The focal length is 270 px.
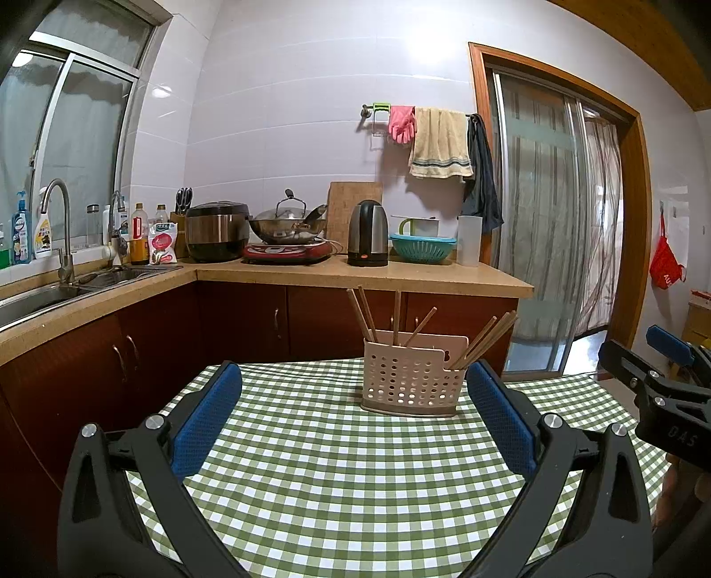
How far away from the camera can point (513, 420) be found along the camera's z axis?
0.073 m

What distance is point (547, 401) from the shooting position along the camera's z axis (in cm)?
45.7

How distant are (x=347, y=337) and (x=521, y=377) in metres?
1.442

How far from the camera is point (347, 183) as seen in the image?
4.129 feet

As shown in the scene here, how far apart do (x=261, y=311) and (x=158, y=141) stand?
1200 mm

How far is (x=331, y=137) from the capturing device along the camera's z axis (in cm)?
123.5

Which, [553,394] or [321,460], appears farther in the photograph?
[553,394]

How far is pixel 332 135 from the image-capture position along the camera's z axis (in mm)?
1233

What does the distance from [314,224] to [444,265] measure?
0.542 meters

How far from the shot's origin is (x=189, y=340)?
0.821 meters

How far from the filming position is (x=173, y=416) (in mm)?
70

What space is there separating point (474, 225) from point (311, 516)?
43.11 inches

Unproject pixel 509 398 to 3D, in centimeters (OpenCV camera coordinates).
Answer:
(5.6, 4.1, 8.2)

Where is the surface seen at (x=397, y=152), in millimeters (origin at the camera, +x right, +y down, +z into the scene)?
(208, -659, 1221)

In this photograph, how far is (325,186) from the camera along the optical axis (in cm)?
129.3

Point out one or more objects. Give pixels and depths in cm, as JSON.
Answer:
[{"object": "beige perforated plastic utensil basket", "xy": [410, 384], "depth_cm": 44.8}, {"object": "green-and-white checked counter", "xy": [310, 466], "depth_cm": 33.7}]

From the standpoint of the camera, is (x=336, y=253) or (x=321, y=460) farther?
(x=336, y=253)

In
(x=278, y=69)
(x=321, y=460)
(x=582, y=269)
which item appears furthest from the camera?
(x=582, y=269)
